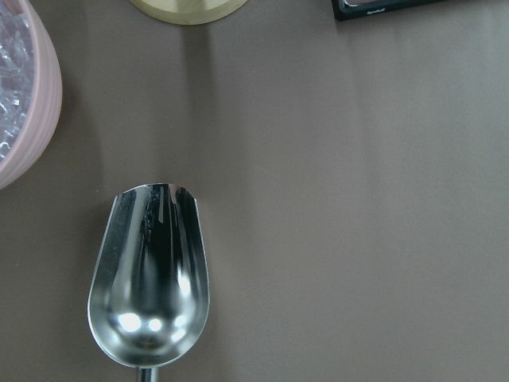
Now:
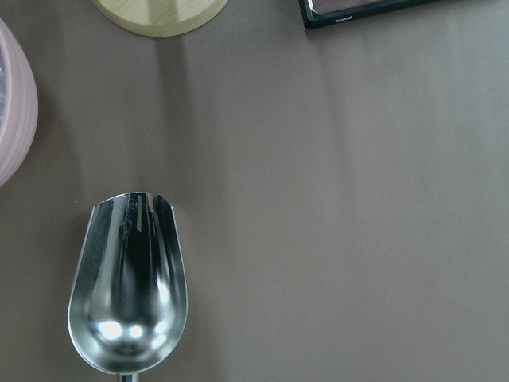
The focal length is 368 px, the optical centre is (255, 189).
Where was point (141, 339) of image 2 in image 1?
[160, 332]
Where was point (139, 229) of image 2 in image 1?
[161, 221]
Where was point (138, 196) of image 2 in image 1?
[160, 187]
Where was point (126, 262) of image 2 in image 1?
[147, 253]
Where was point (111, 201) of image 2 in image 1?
[133, 192]
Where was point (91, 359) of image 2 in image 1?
[111, 351]
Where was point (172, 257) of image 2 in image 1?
[194, 250]
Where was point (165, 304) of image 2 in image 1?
[185, 297]
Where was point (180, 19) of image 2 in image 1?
[207, 7]
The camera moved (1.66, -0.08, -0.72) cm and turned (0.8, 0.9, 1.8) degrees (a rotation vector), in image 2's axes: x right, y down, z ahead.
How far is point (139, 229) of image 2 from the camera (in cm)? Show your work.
Same point in image 1: (161, 221)
Lens distortion: small
With the camera's turn undone = (161, 221) rotated by (-0.8, -0.9, -1.8) degrees = (156, 229)
Parallax in x = 156 - 139 = 17 px
Pixels from centre = 156 - 255 = -99 px
Depth = (focal length * move right - pixels from centre * move ahead) / parallax = (368 * 1.66 - (-99) * (-0.72)) / 17 = (610.88 - 71.28) / 17 = 539.6 / 17 = 31.7 cm
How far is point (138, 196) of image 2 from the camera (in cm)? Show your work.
Same point in image 1: (160, 187)
Lens distortion: small
With the camera's turn undone = (160, 187) rotated by (-0.8, -0.9, -1.8) degrees = (154, 195)
Parallax in x = 154 - 138 = 16 px
Pixels from centre = 154 - 255 = -101 px
Depth = (focal length * move right - pixels from centre * move ahead) / parallax = (368 * 1.66 - (-101) * (-0.72)) / 16 = (610.88 - 72.72) / 16 = 538.16 / 16 = 33.6 cm
